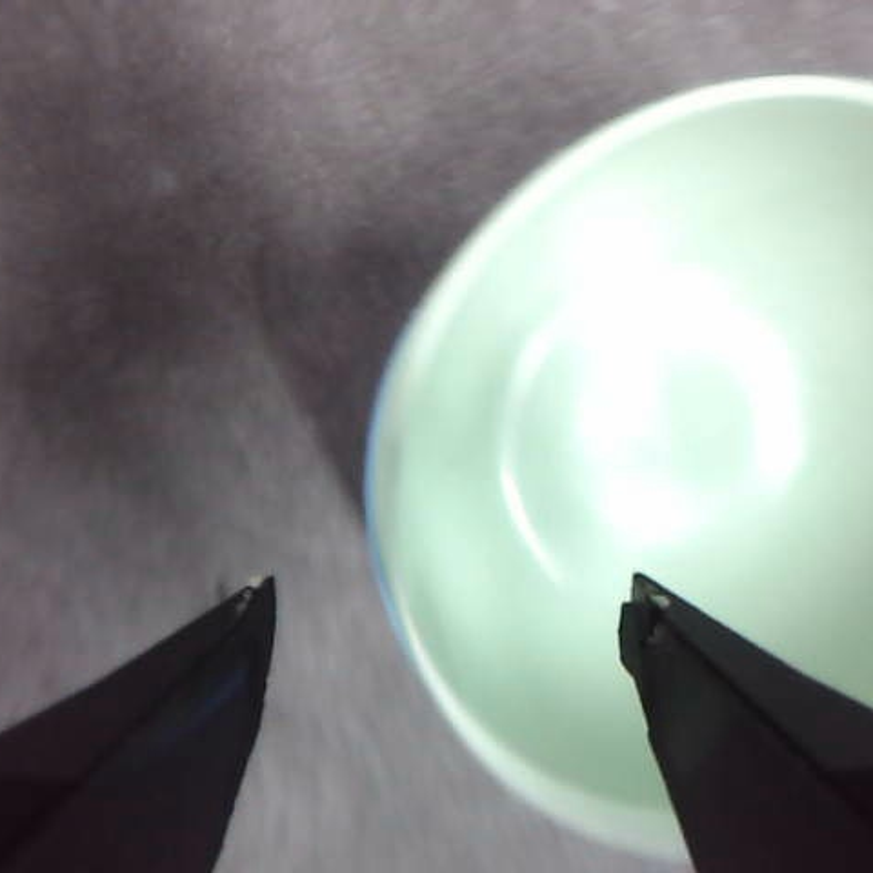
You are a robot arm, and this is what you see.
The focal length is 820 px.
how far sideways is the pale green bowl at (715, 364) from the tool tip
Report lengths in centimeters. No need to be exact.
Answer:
Right: 7 cm.
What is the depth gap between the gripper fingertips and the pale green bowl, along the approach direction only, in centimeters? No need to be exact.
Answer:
Roughly 10 cm.
